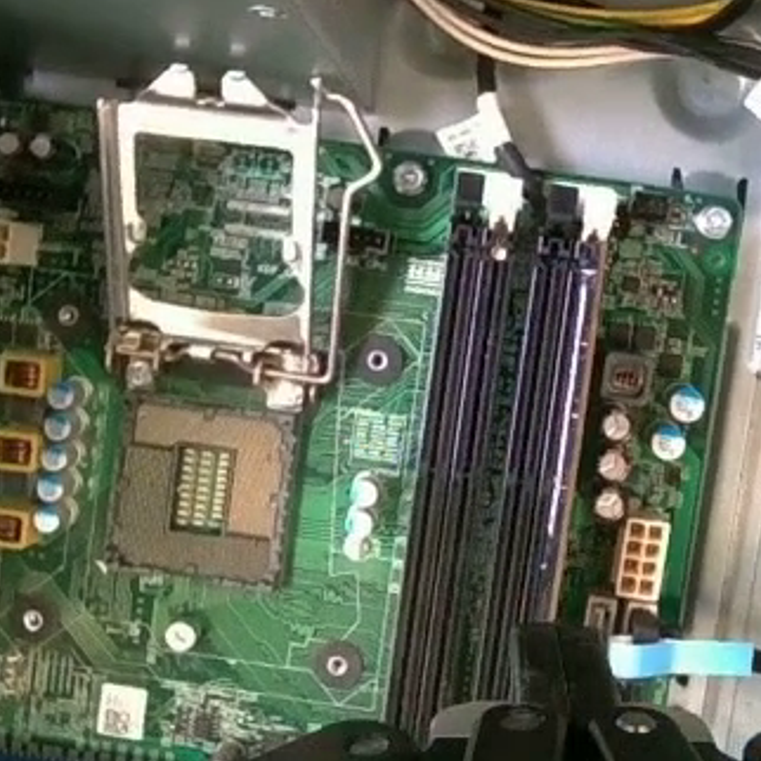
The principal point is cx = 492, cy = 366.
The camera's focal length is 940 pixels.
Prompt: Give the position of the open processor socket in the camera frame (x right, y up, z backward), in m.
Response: [-0.068, -0.026, -0.223]

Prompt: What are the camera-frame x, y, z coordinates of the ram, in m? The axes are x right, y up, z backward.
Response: [0.013, -0.010, -0.216]

